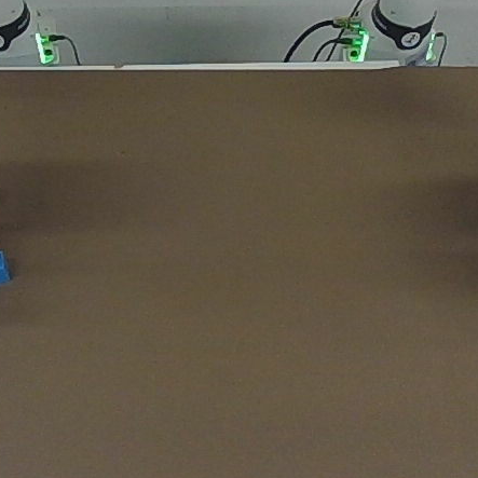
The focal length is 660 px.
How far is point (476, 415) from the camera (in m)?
0.877
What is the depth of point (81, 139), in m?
1.144
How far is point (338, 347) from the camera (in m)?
0.929
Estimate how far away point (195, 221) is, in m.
1.048
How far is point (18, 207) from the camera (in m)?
1.058
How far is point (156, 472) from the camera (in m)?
0.831
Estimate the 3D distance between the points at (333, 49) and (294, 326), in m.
0.726
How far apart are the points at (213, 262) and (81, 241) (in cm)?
20.7
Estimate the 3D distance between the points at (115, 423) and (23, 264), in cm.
28.3
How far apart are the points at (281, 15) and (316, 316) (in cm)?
121.6
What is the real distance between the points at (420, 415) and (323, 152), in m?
0.456
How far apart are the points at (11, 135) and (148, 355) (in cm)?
47.1
